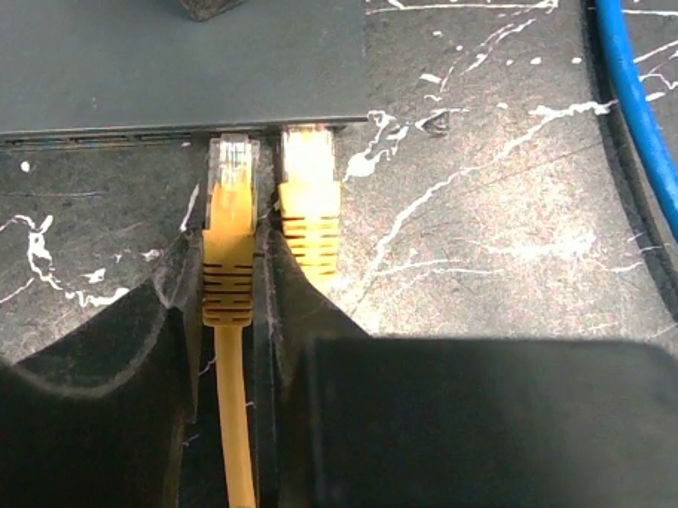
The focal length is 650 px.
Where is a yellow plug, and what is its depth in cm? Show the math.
Location: (311, 187)
Opposite edges: (281, 209), (339, 209)
Size in pixels = 339 − 281 = 58 px
True size ≈ 1.3 cm
Distance = focal length × true size ÷ size in pixels = 650 × 1.3 ÷ 58 = 14.6 cm
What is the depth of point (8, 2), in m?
0.136
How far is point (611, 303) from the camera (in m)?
0.157
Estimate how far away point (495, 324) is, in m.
0.156
